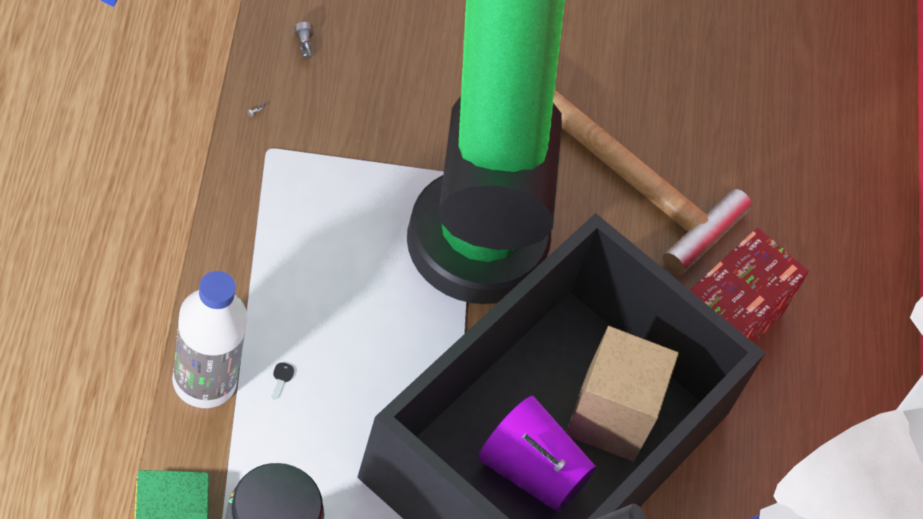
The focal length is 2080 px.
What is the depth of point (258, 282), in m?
1.94
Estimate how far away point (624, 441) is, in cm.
188.0
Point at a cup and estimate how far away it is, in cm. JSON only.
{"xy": [531, 462], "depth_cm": 181.7}
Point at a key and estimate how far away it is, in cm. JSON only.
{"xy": [281, 377], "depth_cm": 188.8}
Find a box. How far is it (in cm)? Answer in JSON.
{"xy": [621, 393], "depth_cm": 183.5}
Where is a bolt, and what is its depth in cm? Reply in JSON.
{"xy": [304, 37], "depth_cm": 208.1}
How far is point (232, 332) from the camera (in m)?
1.77
